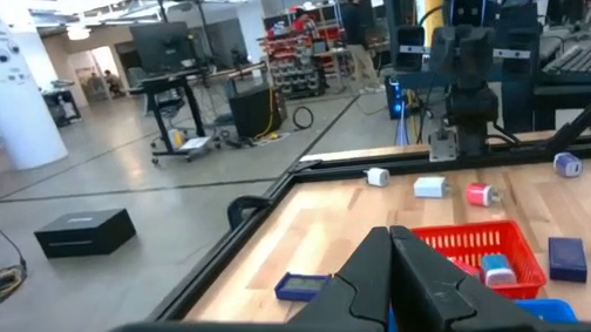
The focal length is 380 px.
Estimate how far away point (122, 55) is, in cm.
505.8
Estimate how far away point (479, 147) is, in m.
0.703
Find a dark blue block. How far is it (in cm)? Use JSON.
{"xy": [568, 265], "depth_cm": 39.5}
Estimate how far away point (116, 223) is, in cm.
260.1
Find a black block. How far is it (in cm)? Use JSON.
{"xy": [86, 234], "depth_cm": 248.7}
